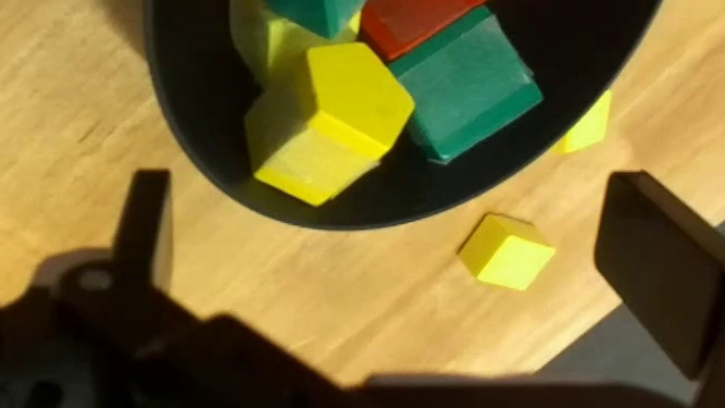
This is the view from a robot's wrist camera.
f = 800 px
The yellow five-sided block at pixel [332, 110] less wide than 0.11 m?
yes

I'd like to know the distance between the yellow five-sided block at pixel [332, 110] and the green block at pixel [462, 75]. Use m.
0.055

